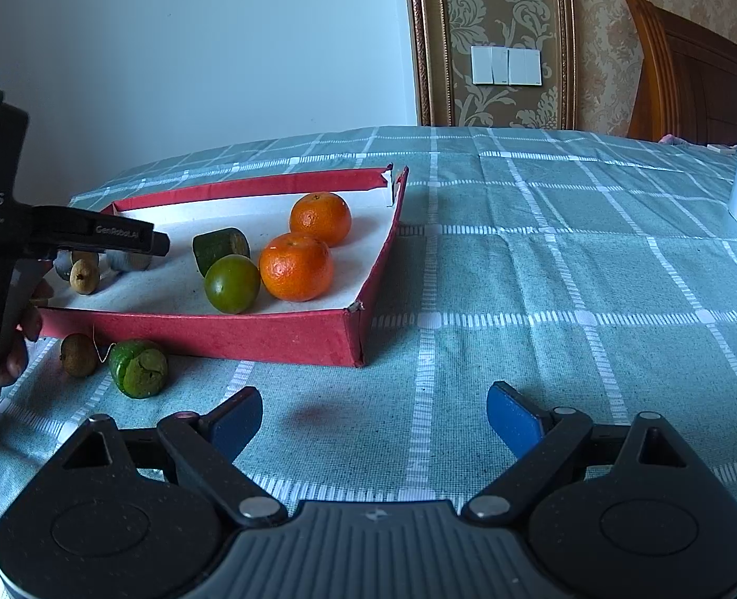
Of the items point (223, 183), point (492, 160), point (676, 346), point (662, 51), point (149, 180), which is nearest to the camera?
point (676, 346)

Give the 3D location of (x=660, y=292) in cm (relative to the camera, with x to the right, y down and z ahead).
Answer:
(18.8, -0.4, 20.2)

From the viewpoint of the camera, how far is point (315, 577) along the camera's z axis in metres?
0.042

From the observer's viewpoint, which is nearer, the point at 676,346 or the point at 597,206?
the point at 676,346

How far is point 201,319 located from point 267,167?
36.4cm

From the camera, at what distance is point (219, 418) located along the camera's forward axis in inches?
3.90

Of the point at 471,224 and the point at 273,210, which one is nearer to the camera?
the point at 471,224

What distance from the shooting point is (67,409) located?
0.566ft

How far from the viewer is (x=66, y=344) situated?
0.186 metres

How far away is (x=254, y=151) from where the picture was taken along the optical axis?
0.584 m

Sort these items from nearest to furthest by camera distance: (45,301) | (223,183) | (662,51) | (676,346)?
(676,346) → (45,301) → (223,183) → (662,51)

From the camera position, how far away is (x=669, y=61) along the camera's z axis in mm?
659

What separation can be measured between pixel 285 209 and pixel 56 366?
232mm

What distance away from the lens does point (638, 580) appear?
3.3cm

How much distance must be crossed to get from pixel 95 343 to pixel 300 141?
47.9cm

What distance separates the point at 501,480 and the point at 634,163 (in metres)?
0.529

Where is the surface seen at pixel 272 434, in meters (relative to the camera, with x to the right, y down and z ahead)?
(-0.041, 0.057, 0.158)

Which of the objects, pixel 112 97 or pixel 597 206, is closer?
pixel 597 206

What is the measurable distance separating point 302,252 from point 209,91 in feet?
2.553

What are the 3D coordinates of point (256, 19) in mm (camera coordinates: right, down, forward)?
(-251, -617, 680)

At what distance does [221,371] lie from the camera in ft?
0.632

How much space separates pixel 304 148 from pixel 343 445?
0.505 meters

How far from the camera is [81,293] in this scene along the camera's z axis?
0.261m
